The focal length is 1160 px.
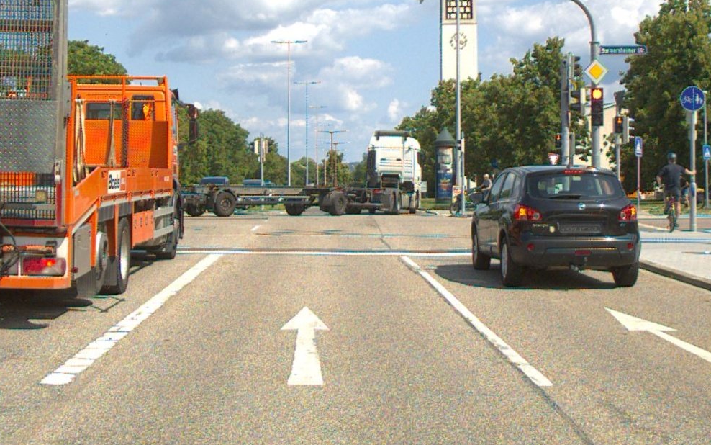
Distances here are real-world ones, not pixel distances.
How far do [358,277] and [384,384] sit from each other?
8.49 m

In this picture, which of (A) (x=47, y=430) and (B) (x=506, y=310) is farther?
(B) (x=506, y=310)

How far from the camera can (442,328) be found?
448 inches

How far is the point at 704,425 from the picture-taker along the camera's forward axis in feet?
23.7

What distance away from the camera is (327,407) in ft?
24.8

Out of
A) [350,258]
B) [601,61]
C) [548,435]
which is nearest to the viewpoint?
[548,435]

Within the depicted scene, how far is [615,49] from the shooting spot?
1030 inches

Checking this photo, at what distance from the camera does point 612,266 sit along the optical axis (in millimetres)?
15874

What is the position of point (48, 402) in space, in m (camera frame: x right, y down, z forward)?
(-2.05, 1.14, 7.74)

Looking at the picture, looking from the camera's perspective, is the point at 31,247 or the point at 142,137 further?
the point at 142,137

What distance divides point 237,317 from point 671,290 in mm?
6059

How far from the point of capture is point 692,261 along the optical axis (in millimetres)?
18578

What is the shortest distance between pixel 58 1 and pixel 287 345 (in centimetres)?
371

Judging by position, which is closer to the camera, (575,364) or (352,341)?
(575,364)

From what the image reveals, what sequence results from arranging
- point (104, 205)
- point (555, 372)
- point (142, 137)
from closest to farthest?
point (555, 372), point (104, 205), point (142, 137)

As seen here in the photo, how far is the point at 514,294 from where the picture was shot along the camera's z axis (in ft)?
48.1

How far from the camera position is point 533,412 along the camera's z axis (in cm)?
750

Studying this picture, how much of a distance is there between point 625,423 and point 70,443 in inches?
130

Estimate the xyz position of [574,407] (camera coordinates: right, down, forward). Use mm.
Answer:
(1421, 1142, 7642)

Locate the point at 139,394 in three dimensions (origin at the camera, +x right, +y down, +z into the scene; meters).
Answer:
(-1.49, 1.13, 8.02)

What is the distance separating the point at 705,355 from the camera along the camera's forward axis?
32.5 ft

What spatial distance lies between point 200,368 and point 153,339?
1.60 meters

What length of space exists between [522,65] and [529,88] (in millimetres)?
1448
